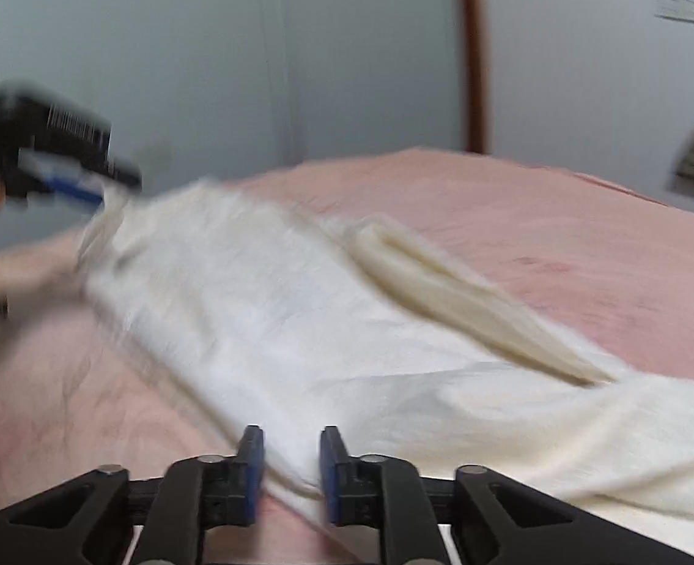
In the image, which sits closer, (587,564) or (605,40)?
(587,564)

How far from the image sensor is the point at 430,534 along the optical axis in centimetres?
6.7

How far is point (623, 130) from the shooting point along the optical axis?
1130 mm

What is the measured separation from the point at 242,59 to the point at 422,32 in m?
0.716

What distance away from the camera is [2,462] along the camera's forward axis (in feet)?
0.583

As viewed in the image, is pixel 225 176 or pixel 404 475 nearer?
pixel 404 475

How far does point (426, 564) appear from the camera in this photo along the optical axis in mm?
56

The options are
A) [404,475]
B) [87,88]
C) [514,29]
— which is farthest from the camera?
[514,29]

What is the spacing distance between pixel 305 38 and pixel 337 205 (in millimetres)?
704

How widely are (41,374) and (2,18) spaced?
29.76 inches

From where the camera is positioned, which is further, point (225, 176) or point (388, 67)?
point (388, 67)

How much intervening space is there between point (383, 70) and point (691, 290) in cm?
116.5

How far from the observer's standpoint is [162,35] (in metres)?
0.814

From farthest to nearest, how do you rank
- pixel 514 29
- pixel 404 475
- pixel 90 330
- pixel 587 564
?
pixel 514 29 > pixel 90 330 > pixel 404 475 > pixel 587 564

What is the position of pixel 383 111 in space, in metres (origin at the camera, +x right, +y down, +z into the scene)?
(0.118, -0.532, 1.353)

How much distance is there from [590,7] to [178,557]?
1538 millimetres

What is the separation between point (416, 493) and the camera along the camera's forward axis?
0.272ft

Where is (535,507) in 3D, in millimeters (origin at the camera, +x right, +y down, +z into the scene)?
(38, 42, 75)

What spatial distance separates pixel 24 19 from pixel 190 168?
0.503 meters

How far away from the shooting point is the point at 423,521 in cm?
7.1

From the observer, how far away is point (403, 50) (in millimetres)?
1340

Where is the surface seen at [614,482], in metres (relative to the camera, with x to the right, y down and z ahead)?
(0.110, 0.075, 0.148)

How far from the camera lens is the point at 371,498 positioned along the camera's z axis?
3.70 inches
